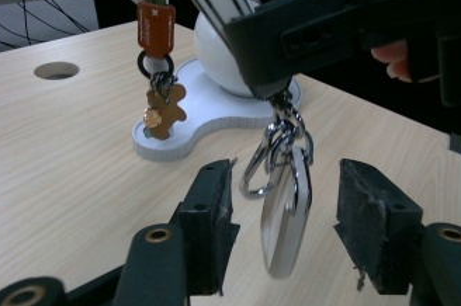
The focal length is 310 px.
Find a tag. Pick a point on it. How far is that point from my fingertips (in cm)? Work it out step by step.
Where the fingertips would meet: at (287, 181), depth ≈ 11.4 cm
Tag: at (155, 14), depth ≈ 20.6 cm
Forward = object depth - fingertip depth = 20.6 - 11.4 = 9.2 cm
Right of the fingertips ≈ -8.2 cm
Down from the fingertips ≈ -10.7 cm
Straight-line distance = √(forward² + right² + down²) = √(9.2² + (-8.2)² + (-10.7)²) = 16.3 cm
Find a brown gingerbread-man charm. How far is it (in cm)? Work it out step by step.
Position in the image: (165, 112)
Edges: (146, 112), (183, 112)
Apparent span = 183 - 146 = 37 px
Actual span ≈ 3.3 cm
Depth = focal length · actual span / apparent span = 310 · 3.3 / 37 = 27.6 cm
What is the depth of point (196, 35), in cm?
33.7
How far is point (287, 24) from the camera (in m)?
0.097
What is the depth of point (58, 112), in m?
0.319
